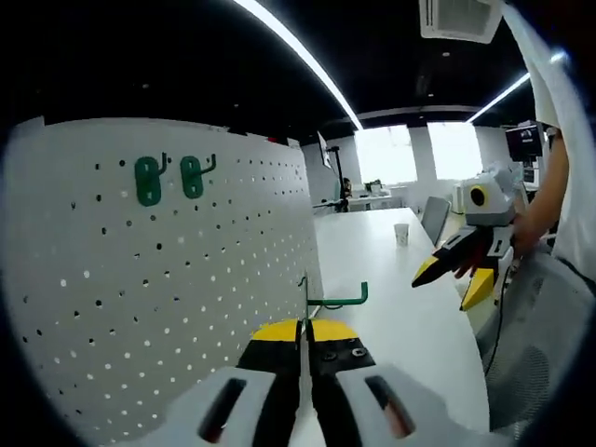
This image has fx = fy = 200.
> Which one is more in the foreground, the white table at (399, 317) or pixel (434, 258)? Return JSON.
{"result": "pixel (434, 258)"}
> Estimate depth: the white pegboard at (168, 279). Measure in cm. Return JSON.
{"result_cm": 14.7}
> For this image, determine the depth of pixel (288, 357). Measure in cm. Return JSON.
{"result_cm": 6.5}
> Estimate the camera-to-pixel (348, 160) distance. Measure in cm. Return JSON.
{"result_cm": 513.1}
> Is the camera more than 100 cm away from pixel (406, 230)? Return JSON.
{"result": false}
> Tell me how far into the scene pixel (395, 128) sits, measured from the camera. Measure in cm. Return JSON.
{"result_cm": 454.4}
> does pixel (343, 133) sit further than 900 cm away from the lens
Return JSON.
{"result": false}
